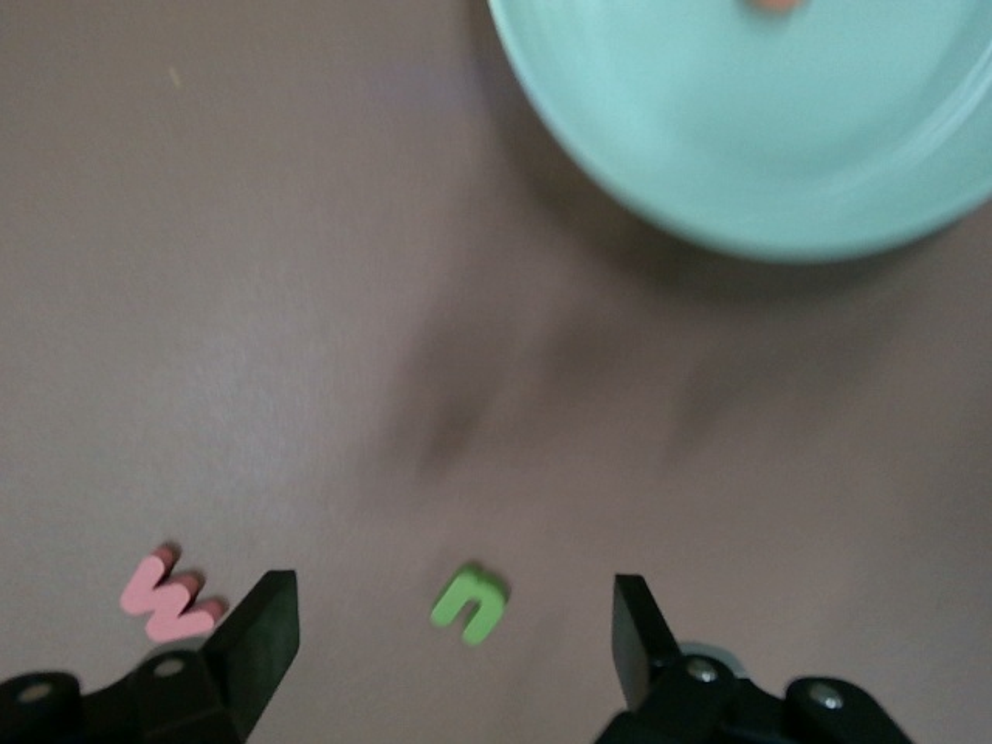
> Shift needed to aim at the blue plate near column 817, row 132, excluding any forward motion? A rough figure will do.
right: 0.12 meters and up: 0.13 meters
> What is the forward (approach-axis) distance from the jaw tips to the blue plate? A rough figure will do.
0.05 meters
